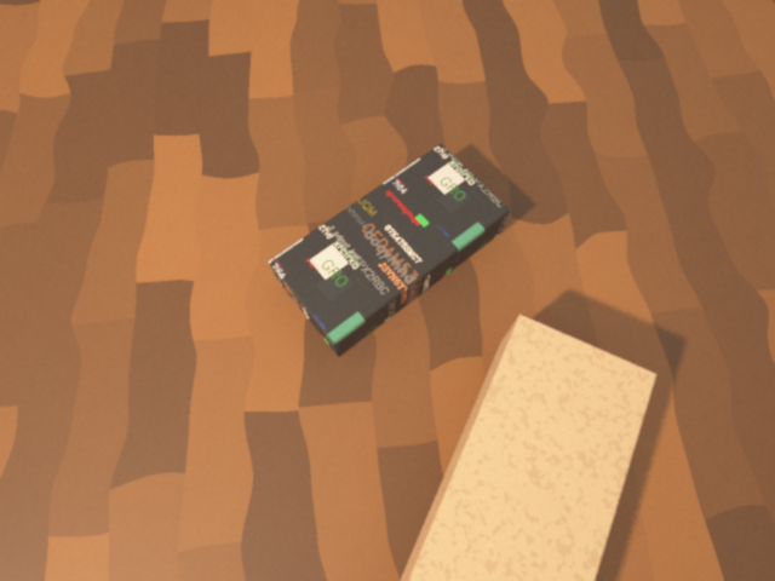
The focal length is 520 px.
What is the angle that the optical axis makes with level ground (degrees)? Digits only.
68
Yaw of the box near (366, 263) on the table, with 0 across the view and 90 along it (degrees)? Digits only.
39
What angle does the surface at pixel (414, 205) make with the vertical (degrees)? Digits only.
90
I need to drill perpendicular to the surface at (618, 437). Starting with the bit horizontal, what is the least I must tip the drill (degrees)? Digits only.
90
